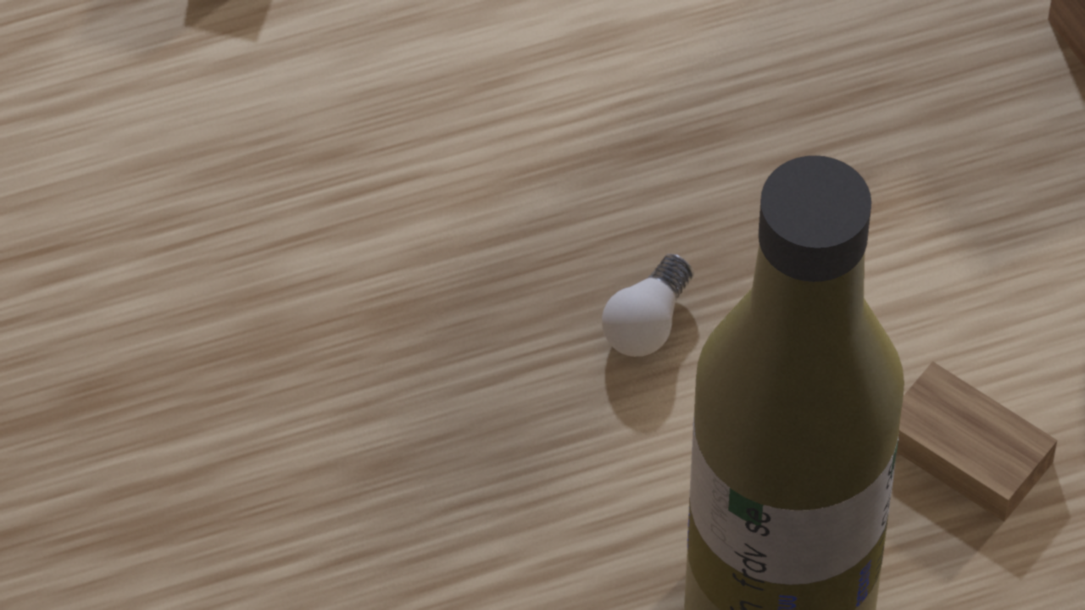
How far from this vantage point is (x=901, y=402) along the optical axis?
49.60 inches

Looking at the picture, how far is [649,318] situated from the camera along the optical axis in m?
1.41

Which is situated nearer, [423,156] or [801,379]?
[801,379]

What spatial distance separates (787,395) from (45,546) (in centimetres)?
28.3

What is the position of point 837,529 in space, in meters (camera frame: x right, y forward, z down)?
(0.086, 1.282, 0.065)

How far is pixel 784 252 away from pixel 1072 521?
0.25m

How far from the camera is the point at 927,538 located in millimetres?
1394

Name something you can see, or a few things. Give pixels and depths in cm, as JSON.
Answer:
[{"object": "block", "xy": [971, 441], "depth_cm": 139.7}, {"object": "bulb", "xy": [646, 308], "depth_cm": 141.4}]

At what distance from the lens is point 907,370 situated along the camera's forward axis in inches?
56.20

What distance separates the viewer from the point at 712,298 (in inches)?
56.80

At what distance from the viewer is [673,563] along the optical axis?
139.0 cm

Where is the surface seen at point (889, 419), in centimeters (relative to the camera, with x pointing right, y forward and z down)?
(9.9, 125.4, 3.3)

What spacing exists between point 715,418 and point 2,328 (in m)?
0.29

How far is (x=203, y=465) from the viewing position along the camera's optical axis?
1.41 metres

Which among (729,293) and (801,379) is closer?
(801,379)

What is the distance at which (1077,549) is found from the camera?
1392mm

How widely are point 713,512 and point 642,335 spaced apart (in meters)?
0.13

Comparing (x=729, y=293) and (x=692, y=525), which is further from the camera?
(x=729, y=293)
